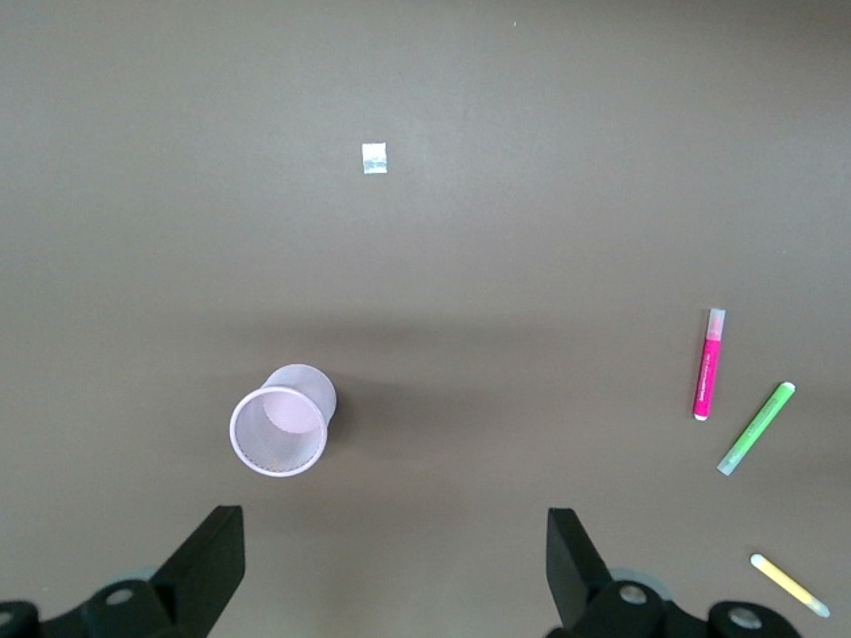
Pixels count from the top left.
How far does the cup sit from the gripper fingertips?
[a] 69.9 centimeters [b] 44.6 centimeters
[b] 44.6 centimeters
In the image from the wrist camera, what shift lines the gripper up on the small white scrap @ (374,152)?
[a] left by 4.8 centimeters; down by 20.8 centimeters [b] right by 4.8 centimeters; up by 20.8 centimeters [c] right by 4.8 centimeters; down by 20.8 centimeters [d] left by 4.8 centimeters; up by 20.8 centimeters
[d] left by 4.8 centimeters; up by 20.8 centimeters
Along the approach axis only, how far from the fingertips to the small white scrap @ (374,152)?
[a] 57.0 centimeters [b] 38.9 centimeters
[b] 38.9 centimeters
